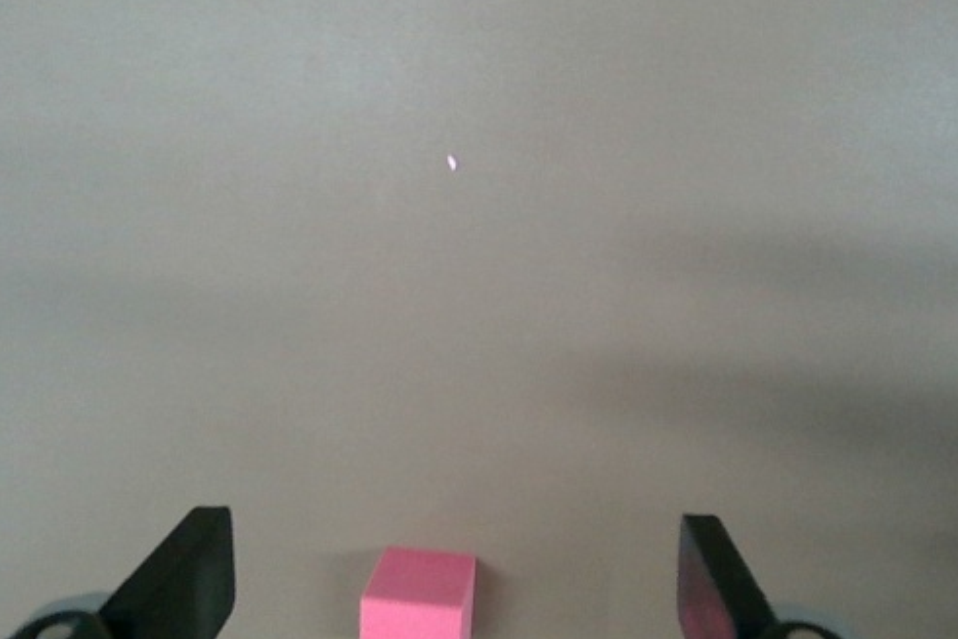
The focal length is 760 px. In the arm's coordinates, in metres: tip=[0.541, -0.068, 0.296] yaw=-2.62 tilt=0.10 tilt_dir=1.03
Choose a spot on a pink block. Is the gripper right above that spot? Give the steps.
Pink block: at (417, 595)
Where the gripper would land: (529, 301)
Offset right in the picture ≈ -0.067 m
Offset up in the picture ≈ -0.169 m
Picture right, in the arm's axes = (cos(yaw), sin(yaw)) = (cos(-2.62), sin(-2.62)) = (-0.867, -0.498)
Picture up, in the arm's axes = (-sin(yaw), cos(yaw)) = (0.498, -0.867)
Move = offset right * picture right + offset up * picture up = -0.067 * (-0.867, -0.498) + (-0.169) * (0.498, -0.867) = (-0.026, 0.180) m
Target = tip + move = (0.541, -0.068) + (-0.026, 0.180) = (0.515, 0.112) m
Length of the move = sqrt((-0.026)^2 + 0.180^2) = 0.182 m
Lined up (within 0.02 m)? 0.182 >= 0.02, so no
